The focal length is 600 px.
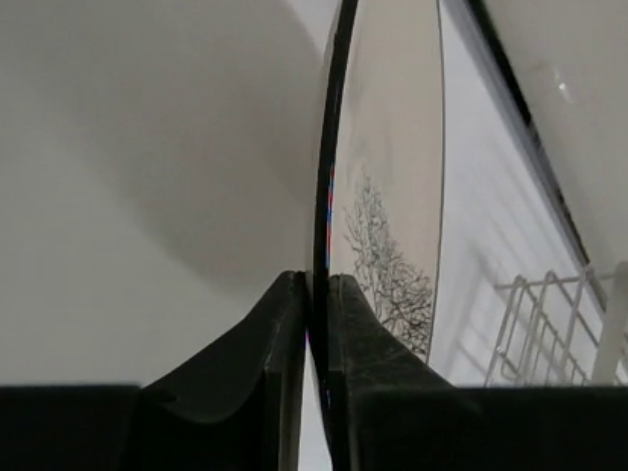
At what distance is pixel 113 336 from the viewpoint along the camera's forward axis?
0.768ft

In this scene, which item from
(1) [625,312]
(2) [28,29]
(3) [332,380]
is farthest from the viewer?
(1) [625,312]

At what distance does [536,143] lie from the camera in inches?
21.06

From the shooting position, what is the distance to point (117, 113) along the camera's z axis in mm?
231

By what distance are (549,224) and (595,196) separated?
66 mm

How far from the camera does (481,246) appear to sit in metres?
0.457

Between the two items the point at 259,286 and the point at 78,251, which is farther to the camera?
the point at 259,286

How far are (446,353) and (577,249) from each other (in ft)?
0.927

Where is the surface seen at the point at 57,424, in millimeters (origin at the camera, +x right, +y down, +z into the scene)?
(-14, 10, 33)

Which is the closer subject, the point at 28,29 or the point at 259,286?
the point at 28,29

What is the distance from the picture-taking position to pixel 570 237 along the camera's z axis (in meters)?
0.606

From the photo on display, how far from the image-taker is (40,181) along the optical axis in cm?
21.1

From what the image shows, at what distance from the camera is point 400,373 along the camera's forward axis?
83 millimetres

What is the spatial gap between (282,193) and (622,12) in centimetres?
29.5

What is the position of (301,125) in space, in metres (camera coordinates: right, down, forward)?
(-0.006, -0.057, 0.305)

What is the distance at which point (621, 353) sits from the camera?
14.05 inches

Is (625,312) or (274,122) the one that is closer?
(274,122)

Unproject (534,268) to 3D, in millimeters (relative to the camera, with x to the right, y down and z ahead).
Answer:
(201, 30, 534)

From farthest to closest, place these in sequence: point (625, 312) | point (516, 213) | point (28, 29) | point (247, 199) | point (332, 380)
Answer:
point (516, 213)
point (625, 312)
point (247, 199)
point (28, 29)
point (332, 380)

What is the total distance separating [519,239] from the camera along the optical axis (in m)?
0.510

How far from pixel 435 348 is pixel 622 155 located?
0.880 feet

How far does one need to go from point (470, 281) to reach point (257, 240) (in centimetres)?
21.9

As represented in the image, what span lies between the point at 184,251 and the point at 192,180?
0.031 m
